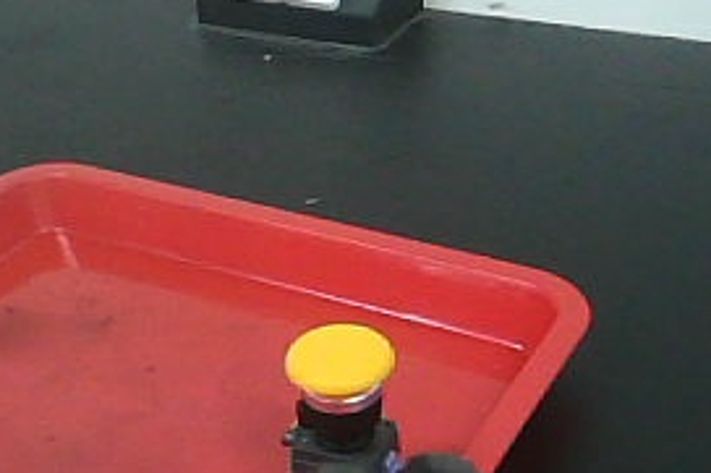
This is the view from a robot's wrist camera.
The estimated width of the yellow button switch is 0.038m.
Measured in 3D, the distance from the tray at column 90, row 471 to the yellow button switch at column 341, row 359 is 0.133m.
